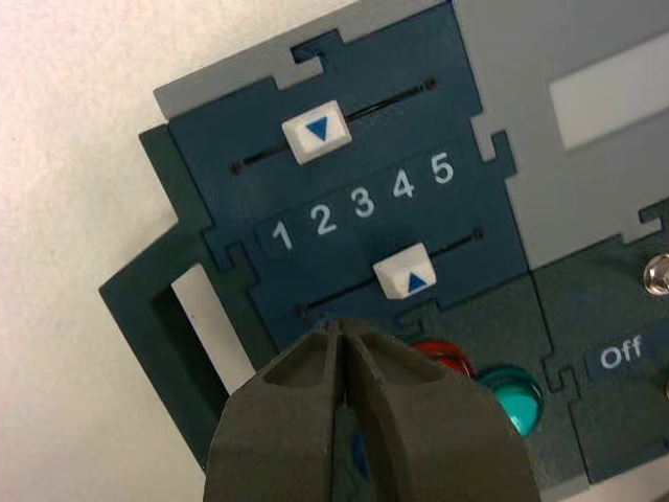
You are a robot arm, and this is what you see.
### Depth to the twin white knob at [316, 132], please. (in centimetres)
Somewhere near 13.6 centimetres.

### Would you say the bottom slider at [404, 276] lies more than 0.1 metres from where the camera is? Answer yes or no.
yes

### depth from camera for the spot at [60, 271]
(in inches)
9.2 inches from the camera.

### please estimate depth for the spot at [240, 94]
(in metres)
About 0.145 metres from the camera.

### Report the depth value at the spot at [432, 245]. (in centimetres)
The spot at [432, 245] sits about 16.7 centimetres away.

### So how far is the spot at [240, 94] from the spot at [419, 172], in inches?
Looks like 2.6 inches.

